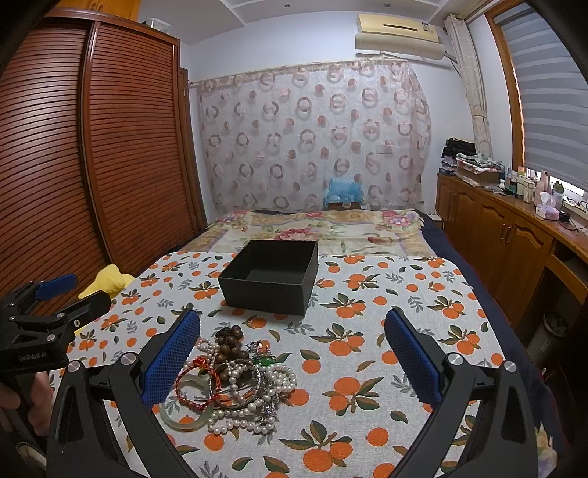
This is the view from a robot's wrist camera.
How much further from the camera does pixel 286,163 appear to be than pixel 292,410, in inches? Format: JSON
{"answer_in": 75.3}

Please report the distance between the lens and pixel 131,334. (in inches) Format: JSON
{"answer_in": 11.2}

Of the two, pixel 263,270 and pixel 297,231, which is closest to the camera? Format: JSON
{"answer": "pixel 263,270"}

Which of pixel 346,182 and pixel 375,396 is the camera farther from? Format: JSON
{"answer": "pixel 346,182"}

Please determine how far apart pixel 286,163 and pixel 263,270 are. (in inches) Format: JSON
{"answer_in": 74.2}

